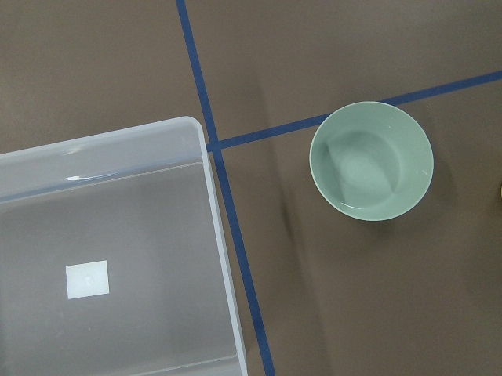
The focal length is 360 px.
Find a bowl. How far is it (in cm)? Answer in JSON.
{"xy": [372, 158], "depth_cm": 40.3}
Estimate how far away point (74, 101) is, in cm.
42.3
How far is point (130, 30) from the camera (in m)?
0.43
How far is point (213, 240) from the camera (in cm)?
39.5
